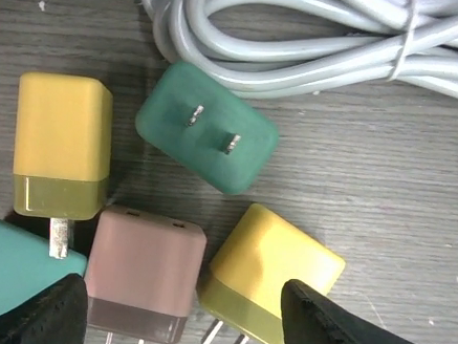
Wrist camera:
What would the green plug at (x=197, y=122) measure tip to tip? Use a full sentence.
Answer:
End to end, the green plug at (x=197, y=122) spans about 3.9cm.
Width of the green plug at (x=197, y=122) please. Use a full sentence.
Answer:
The real-world width of the green plug at (x=197, y=122) is close to 2.5cm.
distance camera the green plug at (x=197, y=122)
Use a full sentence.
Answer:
From the lens, the green plug at (x=197, y=122) is about 13.4cm away.
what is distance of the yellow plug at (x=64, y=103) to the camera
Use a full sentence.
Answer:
The camera sees the yellow plug at (x=64, y=103) at a depth of 13.7cm.
